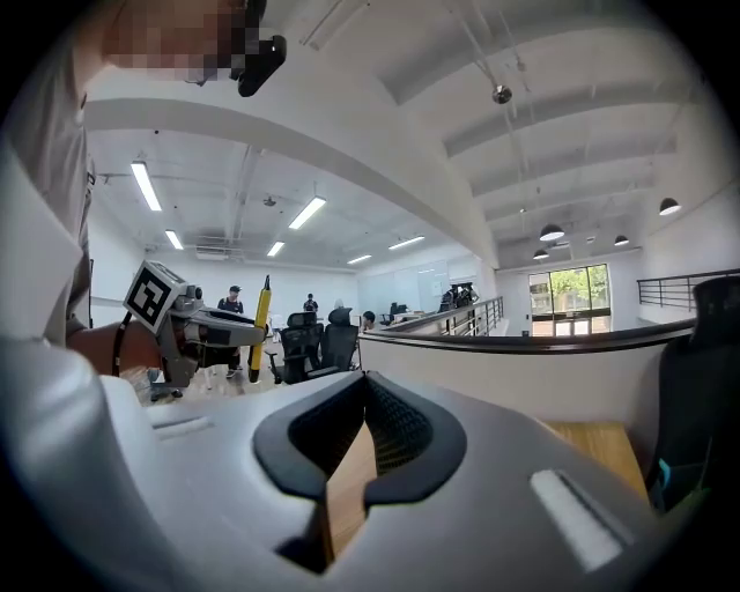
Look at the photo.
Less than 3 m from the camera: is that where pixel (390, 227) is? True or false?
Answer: False
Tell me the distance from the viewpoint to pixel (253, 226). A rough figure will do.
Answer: Around 4.5 m
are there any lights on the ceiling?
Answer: yes, there are lights on the ceiling.
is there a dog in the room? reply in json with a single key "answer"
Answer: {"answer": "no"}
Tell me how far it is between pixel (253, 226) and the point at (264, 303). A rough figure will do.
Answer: Around 5.7 m
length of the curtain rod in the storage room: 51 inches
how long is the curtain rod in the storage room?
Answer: 51 inches
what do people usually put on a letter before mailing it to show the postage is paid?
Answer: a stamp
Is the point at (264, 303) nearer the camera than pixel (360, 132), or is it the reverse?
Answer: The point at (264, 303)
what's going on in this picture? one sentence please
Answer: a fisheye view from a gripper shows its dark jaws up close in a bright white office with a vaulted ceiling, while a person beside it uses another gripper device to hold a yellow pen-like object.
